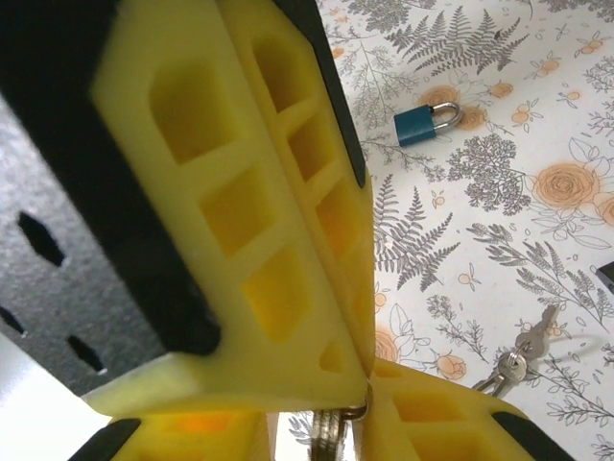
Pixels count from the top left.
| the blue padlock at pixel (427, 124) span | 6.3 centimeters |
| depth at the blue padlock at pixel (427, 124) | 34.9 centimeters |
